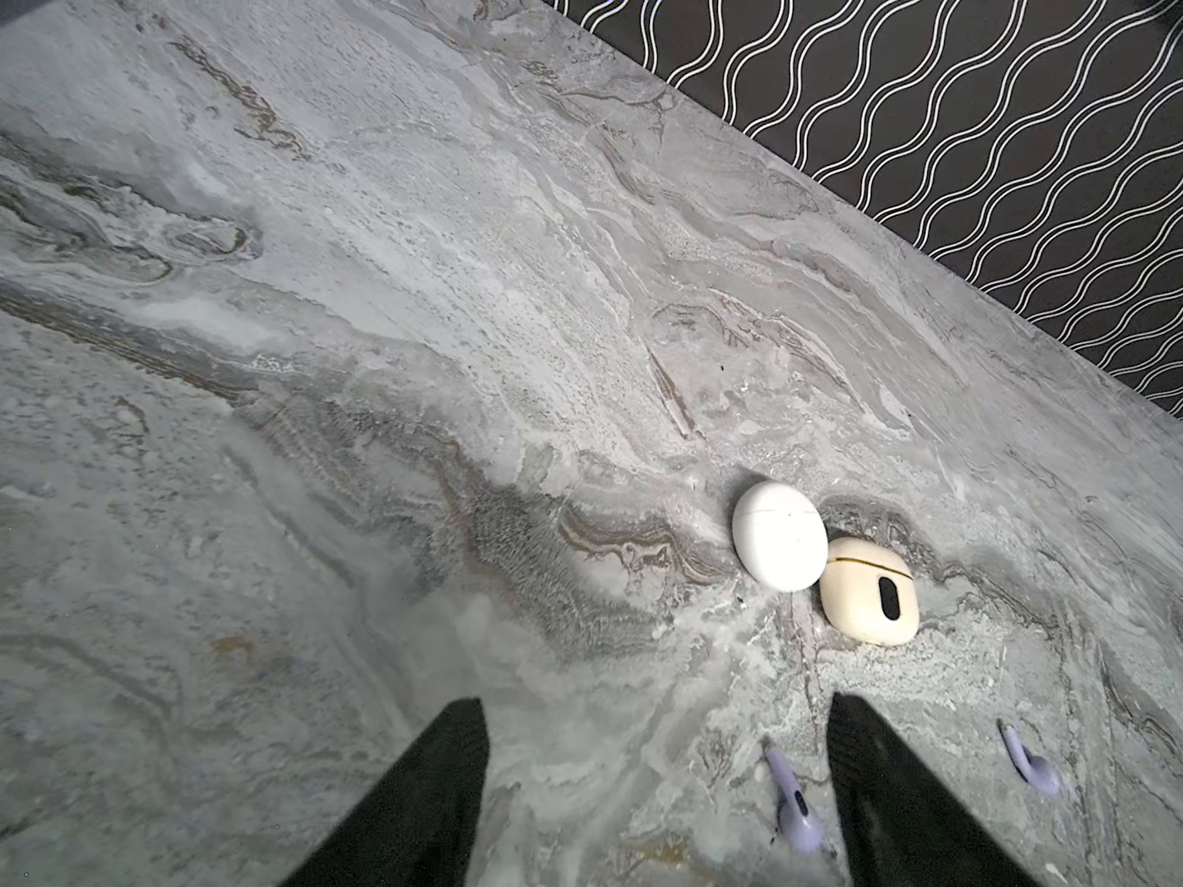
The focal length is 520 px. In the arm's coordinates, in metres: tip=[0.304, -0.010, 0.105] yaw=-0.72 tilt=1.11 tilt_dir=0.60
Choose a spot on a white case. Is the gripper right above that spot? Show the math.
White case: at (780, 544)
Going straight down, the gripper lands at: (520, 763)
Gap right in the image ≈ 0.102 m
Gap up in the image ≈ 0.080 m
Image right, in the arm's axes = (cos(yaw), sin(yaw)) = (cos(-0.72), sin(-0.72)) = (0.752, -0.659)
Image up, in the arm's axes = (-sin(yaw), cos(yaw)) = (0.659, 0.752)
Move = gap right × image right + gap up × image up = 0.102 × (0.752, -0.659) + 0.080 × (0.659, 0.752) = (0.129, -0.007) m
Goal = tip + move = (0.304, -0.010) + (0.129, -0.007) = (0.433, -0.017) m
Distance to move = √(0.129² + (-0.007)²) = 0.129 m
Lined up (within 0.02 m)? 0.129 ≥ 0.02, so no
